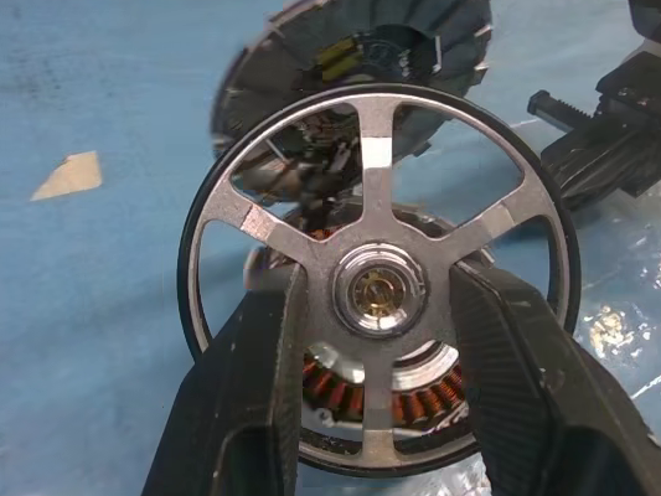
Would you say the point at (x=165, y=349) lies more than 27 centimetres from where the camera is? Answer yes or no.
No.
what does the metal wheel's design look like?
it has straight spokes running from a round hub out to a rim with a dark edge.
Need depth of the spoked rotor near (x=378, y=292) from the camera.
I'd estimate 9.5 centimetres.
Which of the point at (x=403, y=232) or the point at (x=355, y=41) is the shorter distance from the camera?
The point at (x=403, y=232) is closest.
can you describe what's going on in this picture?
a pair of dark gripper fingers is at a spoked metal wheel, with a ring of copper-coloured windings visible beneath it. behind it is a dark, round, finned part, and another black mechanical piece sits off to the right. a small tan scrap lies on the left.
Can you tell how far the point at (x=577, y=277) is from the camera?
About 9.8 centimetres.
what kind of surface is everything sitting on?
it's a flat blue surface that looks a bit worn and shiny in places.
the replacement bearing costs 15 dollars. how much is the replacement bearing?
the replacement bearing costs 15 dollars.
